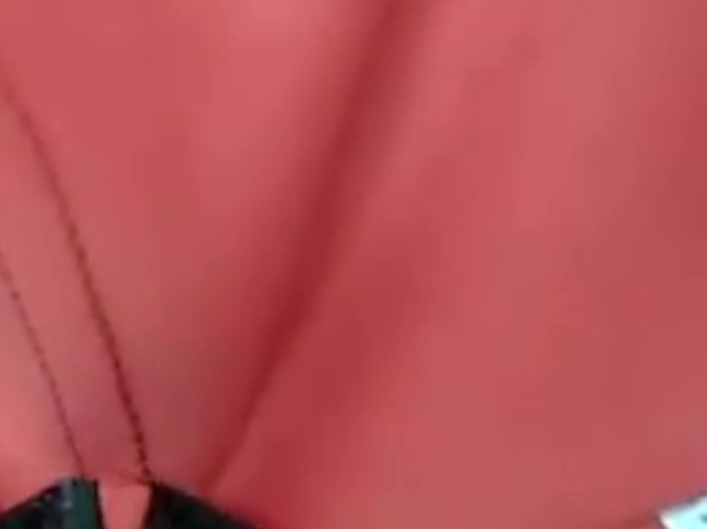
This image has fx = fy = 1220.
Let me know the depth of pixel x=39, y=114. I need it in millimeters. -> 121 mm
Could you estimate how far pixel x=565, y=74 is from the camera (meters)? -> 0.13 m
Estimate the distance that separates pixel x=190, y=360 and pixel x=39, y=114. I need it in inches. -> 1 in
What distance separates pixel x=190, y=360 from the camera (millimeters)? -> 126 mm
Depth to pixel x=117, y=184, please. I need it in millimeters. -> 122 mm
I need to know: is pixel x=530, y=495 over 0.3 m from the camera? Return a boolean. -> false
